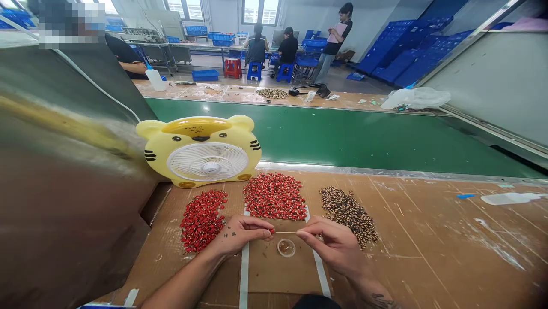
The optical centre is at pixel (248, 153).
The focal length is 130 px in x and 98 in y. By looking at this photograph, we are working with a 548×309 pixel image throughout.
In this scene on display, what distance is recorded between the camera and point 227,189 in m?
0.423

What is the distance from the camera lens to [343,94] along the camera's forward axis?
1101mm

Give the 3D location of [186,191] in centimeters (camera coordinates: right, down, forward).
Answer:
(-19.0, 15.6, 41.3)

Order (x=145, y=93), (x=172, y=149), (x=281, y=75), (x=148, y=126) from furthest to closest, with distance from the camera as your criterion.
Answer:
1. (x=281, y=75)
2. (x=145, y=93)
3. (x=172, y=149)
4. (x=148, y=126)

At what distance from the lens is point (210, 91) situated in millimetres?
982

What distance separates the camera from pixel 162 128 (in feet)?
0.736

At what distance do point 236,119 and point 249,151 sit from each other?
10.4 centimetres

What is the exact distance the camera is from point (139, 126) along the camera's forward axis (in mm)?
225

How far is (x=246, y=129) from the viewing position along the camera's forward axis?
261 mm

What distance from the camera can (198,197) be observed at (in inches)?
15.49

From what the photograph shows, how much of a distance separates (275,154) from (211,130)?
1808 millimetres

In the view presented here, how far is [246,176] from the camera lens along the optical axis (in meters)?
0.407

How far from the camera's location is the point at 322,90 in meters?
0.954

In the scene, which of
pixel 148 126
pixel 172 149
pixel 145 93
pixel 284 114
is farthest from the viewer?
pixel 284 114

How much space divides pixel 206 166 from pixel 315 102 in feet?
3.281

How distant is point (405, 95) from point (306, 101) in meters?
0.641

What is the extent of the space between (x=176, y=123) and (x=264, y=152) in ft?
6.332

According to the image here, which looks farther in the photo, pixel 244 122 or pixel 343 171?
pixel 343 171

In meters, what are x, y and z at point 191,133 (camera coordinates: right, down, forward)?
(-0.098, -0.047, 0.232)

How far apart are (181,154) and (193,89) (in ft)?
3.188

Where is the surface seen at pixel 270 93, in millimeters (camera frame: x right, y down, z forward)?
(165, -592, 1004)

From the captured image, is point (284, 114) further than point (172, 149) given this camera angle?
Yes
